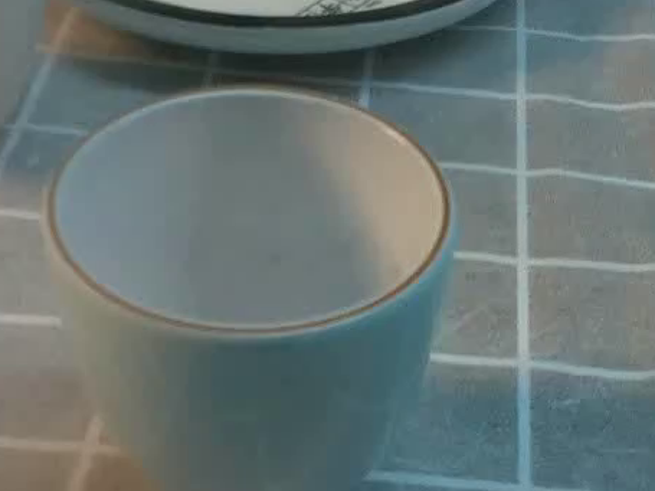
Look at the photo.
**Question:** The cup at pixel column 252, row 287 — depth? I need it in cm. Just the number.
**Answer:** 29.5

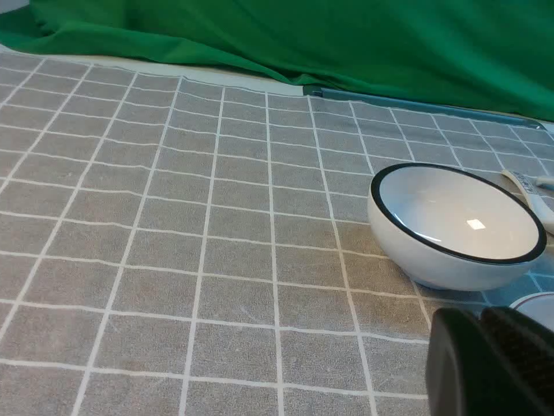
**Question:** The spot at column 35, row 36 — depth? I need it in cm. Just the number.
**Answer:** 57.9

